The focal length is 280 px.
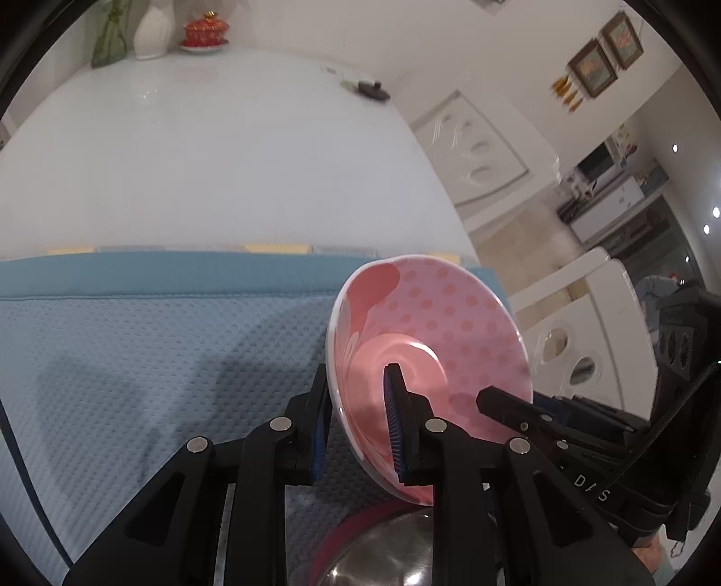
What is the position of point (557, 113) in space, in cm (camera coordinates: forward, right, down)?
(67.2, 77.5, -72.6)

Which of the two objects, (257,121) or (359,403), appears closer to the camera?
(359,403)

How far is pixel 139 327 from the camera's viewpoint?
0.138 metres

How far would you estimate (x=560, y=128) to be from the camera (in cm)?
74.4

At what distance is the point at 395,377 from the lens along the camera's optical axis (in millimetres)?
108

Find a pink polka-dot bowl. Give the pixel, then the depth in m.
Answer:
(450, 324), 0.188 m

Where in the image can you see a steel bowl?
(388, 553)

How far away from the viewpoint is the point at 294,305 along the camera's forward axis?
194mm

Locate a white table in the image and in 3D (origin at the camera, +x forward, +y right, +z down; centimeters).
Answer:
(224, 158), at (23.7, -13.9, -14.8)

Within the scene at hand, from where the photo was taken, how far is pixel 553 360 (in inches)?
12.42

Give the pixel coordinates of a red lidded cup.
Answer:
(206, 30)

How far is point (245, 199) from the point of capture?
0.227 m

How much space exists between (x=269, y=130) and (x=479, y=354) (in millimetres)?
337

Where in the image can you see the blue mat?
(134, 360)

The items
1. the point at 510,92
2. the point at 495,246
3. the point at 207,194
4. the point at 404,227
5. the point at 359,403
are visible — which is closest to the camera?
the point at 359,403

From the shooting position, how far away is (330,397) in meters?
0.102

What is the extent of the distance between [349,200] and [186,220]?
0.169m

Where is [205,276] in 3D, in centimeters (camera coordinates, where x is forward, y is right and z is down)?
(17.2, -10.6, -1.6)

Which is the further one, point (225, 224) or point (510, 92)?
point (510, 92)

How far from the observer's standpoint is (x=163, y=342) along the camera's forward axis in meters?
0.143

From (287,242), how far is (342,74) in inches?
21.31

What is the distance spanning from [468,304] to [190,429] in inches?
7.74
